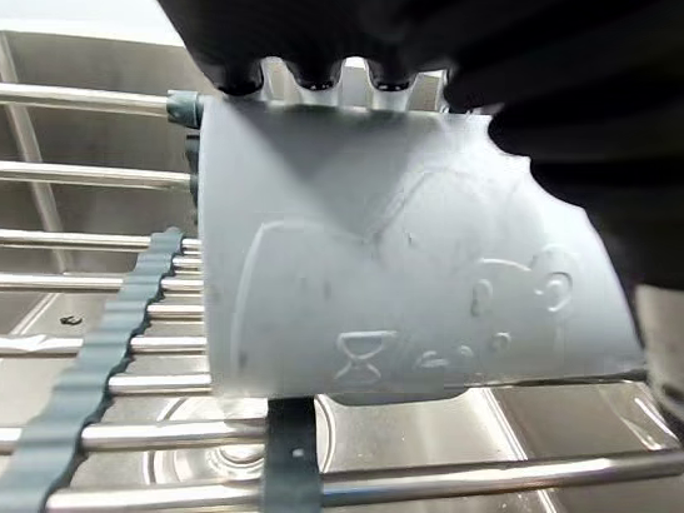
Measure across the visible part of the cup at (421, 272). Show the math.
True size ≈ 6.9 cm
Endpoints: (418, 393), (425, 113)
Size in the image = √((425 − 418)² + (393 − 113)²) = 280 px
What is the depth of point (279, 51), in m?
0.07
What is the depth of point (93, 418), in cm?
9.0
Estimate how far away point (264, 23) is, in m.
0.06
